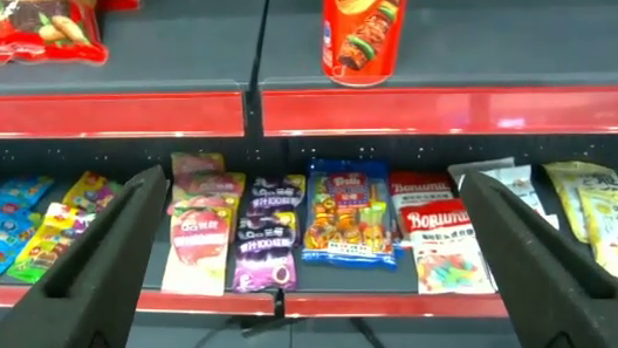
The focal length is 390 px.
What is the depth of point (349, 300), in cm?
64.2
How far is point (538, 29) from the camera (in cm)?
36.1
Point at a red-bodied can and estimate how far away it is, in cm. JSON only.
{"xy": [364, 4], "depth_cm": 27.6}
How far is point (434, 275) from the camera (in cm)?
64.4
